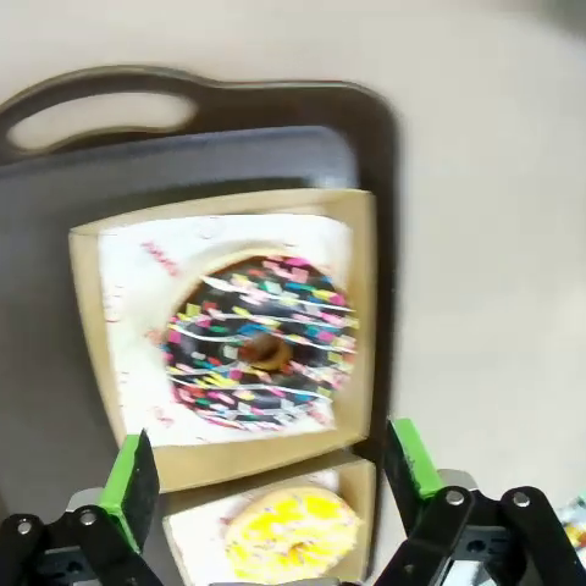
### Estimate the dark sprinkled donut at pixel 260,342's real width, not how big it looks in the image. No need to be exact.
9 centimetres

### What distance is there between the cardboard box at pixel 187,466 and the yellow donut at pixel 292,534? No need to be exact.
9 centimetres

